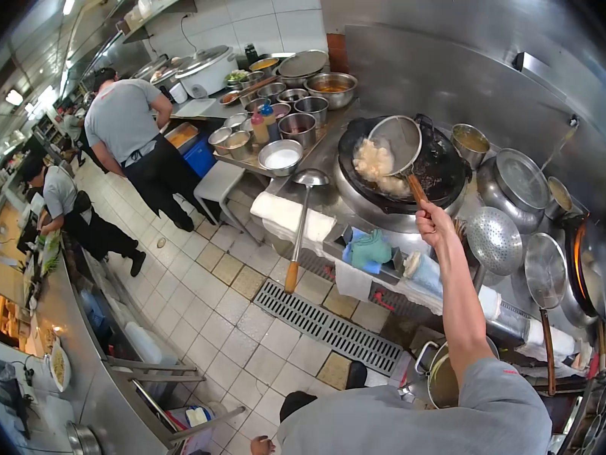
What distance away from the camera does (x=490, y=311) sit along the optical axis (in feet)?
1.582

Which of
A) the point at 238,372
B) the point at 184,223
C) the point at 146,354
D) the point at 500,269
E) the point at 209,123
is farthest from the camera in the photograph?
the point at 184,223

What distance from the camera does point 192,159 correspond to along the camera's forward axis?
160.9 cm

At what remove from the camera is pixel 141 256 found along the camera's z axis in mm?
1917

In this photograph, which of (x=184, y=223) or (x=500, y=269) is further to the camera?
(x=184, y=223)

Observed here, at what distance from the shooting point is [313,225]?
0.745 metres

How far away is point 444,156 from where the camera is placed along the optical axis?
76.8 cm

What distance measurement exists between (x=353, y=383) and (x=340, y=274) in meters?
0.852

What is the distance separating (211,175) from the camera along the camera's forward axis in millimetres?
1584

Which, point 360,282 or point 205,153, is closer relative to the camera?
point 360,282

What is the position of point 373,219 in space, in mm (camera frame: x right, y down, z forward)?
(263, -32, 853)

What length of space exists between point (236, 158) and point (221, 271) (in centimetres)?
101.2

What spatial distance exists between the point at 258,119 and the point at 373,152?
1.453ft

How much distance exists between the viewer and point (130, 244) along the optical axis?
195.6 cm

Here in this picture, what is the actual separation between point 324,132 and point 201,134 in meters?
1.138

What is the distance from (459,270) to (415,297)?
0.279 m

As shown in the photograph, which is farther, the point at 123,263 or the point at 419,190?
the point at 123,263

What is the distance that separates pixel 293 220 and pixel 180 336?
1.432 m

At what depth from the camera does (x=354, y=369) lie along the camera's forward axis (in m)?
1.199

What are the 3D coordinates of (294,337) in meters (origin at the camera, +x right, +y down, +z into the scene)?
(-0.056, 0.695, 1.372)

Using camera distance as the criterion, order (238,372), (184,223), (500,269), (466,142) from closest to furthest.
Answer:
(500,269) < (466,142) < (238,372) < (184,223)

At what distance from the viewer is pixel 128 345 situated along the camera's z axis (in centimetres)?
96.4

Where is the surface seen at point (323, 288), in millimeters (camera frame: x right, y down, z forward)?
(137, 395, 1495)
